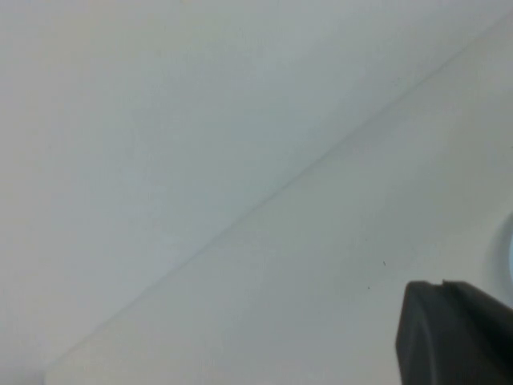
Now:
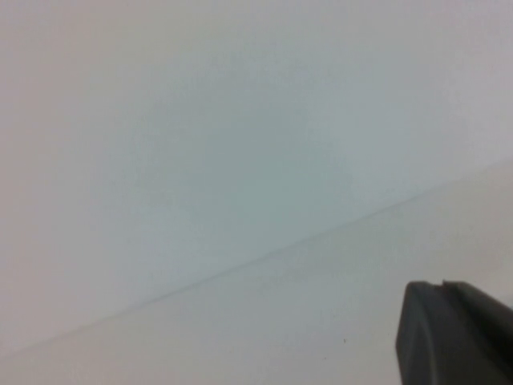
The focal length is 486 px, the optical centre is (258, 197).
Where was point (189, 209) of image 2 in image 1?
[185, 174]
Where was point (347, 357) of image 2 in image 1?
[391, 285]
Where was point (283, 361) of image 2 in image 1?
[326, 306]
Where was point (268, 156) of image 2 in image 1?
[250, 92]
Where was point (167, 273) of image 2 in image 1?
[184, 244]
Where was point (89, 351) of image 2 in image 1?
[132, 342]
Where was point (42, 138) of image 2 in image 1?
[3, 149]
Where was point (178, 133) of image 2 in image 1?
[144, 98]
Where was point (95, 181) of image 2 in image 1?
[76, 176]
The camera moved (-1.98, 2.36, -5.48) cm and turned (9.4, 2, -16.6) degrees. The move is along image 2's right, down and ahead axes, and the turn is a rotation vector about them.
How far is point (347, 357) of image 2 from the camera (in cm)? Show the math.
In image 1: (391, 285)
Lens distortion: small
Without the rotation = (391, 285) rotated by (-9.4, -2, 16.6) degrees = (336, 403)
Shift in y = 403 − 357 = 46 px
Pixels from centre = 403 − 197 = 206 px
Depth = (focal length × move down − pixels from centre × move ahead) ÷ shift = (486 × 2.36 − 206 × (-5.48)) ÷ 46 = (1146.96 − (-1128.88)) ÷ 46 = 2275.84 ÷ 46 = 49.5 cm
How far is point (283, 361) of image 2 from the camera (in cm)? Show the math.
In image 1: (326, 306)
Lens distortion: small
Without the rotation = (326, 306) rotated by (-9.4, -2, 16.6) degrees = (265, 406)
Shift in y = 406 − 361 = 45 px
Pixels from centre = 406 − 197 = 209 px
Depth = (focal length × move down − pixels from centre × move ahead) ÷ shift = (486 × 2.36 − 209 × (-5.48)) ÷ 45 = (1146.96 − (-1145.32)) ÷ 45 = 2292.28 ÷ 45 = 50.9 cm
